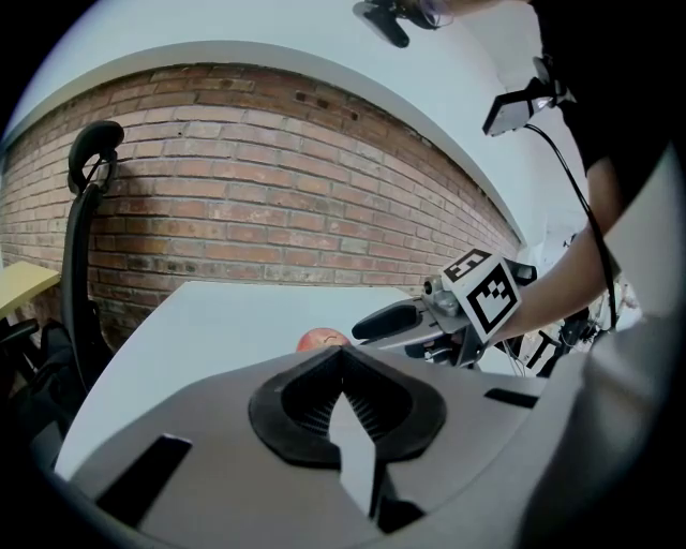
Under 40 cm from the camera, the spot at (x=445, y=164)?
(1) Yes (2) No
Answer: 2
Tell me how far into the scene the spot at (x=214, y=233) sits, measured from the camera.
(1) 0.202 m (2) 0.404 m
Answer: 2
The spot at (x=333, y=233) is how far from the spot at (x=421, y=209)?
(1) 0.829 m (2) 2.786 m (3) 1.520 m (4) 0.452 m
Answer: 4
